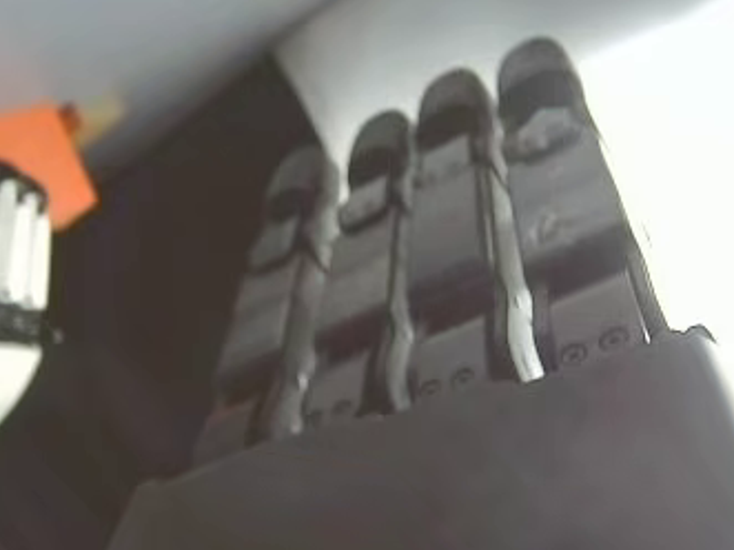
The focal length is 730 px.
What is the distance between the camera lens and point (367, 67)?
0.44 metres

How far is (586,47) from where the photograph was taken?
0.38m

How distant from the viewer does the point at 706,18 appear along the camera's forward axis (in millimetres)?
357

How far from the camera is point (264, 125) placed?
52.1cm

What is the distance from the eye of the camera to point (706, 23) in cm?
35.8

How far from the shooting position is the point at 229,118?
1.761 feet

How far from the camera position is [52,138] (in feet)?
1.23

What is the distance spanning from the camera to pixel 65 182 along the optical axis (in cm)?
37.9
